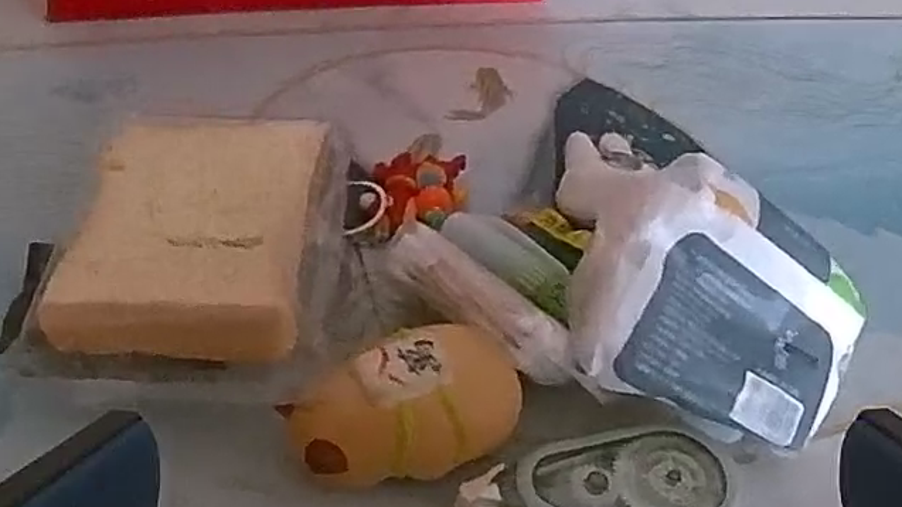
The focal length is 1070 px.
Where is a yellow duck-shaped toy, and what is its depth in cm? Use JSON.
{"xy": [408, 400], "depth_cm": 31.3}
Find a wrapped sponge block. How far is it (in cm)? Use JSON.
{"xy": [189, 244], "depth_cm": 31.9}
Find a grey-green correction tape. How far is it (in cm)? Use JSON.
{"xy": [628, 492], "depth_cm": 33.9}
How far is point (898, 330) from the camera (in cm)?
45.0
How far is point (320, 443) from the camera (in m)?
0.31
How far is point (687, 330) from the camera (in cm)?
35.1
